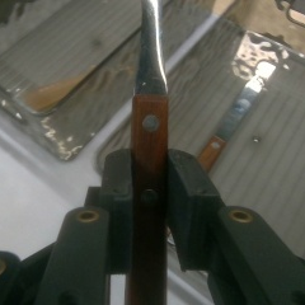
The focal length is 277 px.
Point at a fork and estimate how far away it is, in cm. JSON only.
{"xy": [148, 136], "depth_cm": 8.4}
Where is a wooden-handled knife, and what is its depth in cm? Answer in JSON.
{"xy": [231, 126], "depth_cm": 25.8}
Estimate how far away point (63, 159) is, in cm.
24.2
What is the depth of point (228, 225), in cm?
6.2
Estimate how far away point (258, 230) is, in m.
0.061
